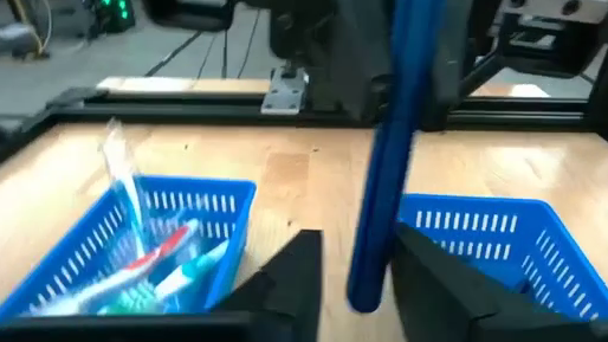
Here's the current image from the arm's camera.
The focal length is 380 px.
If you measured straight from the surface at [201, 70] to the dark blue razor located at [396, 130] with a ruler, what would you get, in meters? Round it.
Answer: about 3.36 meters
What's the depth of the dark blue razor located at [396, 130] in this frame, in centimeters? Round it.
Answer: about 9 centimeters
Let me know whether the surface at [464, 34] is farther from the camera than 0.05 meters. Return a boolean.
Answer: true
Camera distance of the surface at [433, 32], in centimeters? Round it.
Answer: about 8 centimeters
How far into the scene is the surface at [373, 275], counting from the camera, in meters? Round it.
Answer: about 0.10 meters
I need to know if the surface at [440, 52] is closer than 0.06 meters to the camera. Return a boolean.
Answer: false
